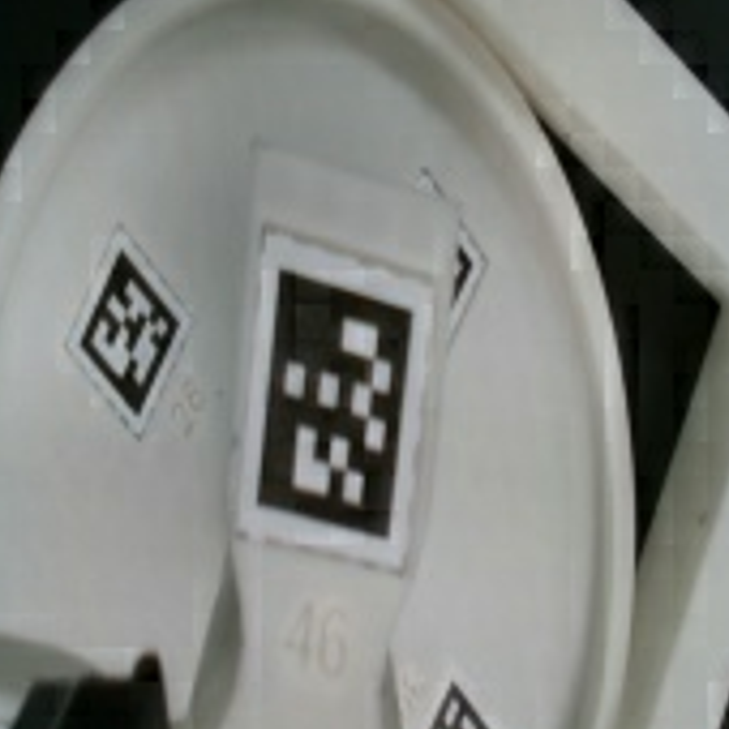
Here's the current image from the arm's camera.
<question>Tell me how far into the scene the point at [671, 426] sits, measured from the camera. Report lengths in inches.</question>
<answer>8.6 in</answer>
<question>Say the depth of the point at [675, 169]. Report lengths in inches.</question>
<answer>7.3 in</answer>
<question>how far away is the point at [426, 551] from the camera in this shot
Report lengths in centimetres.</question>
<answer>21.4 cm</answer>
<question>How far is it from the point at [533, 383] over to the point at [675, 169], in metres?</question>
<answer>0.054 m</answer>
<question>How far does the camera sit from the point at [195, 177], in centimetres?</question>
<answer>20.1 cm</answer>
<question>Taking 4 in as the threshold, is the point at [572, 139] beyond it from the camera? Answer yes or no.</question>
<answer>yes</answer>
